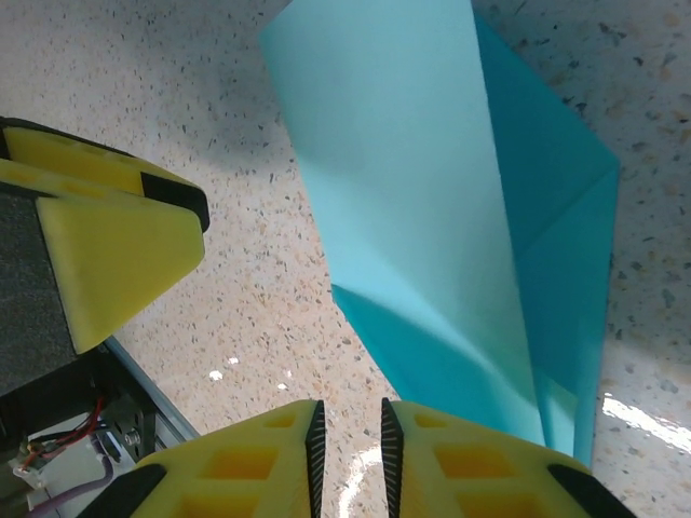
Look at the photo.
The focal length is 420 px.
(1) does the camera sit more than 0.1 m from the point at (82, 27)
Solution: Yes.
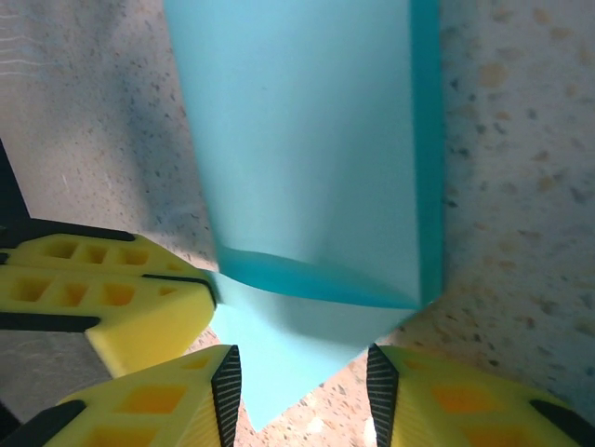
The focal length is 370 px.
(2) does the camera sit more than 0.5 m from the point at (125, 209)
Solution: No.
